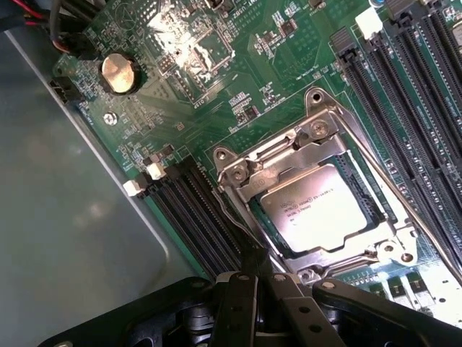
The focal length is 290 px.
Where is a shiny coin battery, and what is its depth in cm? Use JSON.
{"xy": [119, 72], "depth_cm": 14.8}
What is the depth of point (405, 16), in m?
0.10
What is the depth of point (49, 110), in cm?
15.6
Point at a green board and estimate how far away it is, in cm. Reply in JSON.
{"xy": [217, 95], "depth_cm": 14.2}
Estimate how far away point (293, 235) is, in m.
0.15
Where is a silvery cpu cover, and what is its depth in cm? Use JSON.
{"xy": [285, 153], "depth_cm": 13.6}
